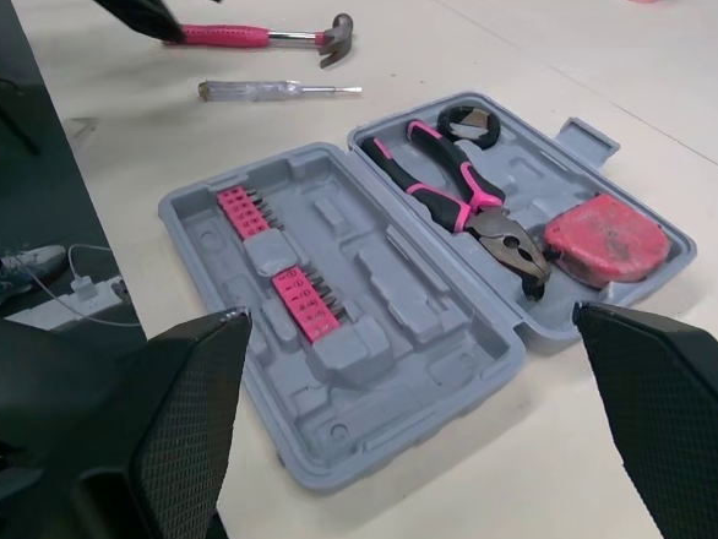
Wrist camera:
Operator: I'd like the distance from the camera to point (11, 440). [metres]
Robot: 0.349 metres.
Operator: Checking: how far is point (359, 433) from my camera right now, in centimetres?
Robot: Approximately 21.2 centimetres.
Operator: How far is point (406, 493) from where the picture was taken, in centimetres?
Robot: I'd estimate 20.0 centimetres.
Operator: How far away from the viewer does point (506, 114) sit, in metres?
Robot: Maybe 0.353 metres.
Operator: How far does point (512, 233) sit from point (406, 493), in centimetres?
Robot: I get 15.4 centimetres.
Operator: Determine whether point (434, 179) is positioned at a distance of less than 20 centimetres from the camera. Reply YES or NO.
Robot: NO
